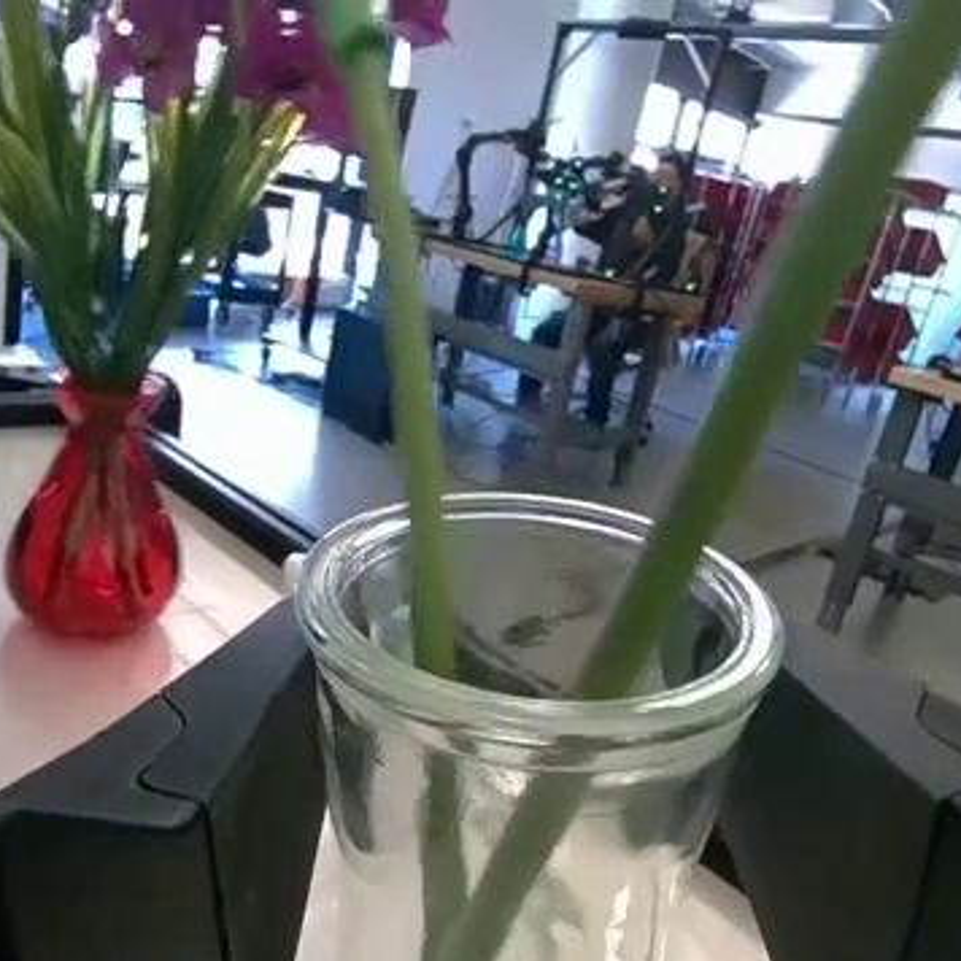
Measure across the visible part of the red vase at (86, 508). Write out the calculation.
Real size ~ 5.1 cm
Endpoints: (25, 508), (163, 508)
Size in the image = 163 - 25 = 138 px
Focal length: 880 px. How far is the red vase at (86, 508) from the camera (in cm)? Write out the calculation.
Distance from the camera = focal length * real size / size in the image = 880 * 5.1 / 138 = 32.5 cm
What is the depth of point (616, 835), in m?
0.081
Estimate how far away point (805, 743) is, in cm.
7.7
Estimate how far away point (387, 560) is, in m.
0.102
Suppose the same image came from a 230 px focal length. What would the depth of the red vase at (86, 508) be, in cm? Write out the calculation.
Distance from the camera = focal length * real size / size in the image = 230 * 5.1 / 138 = 8.5 cm
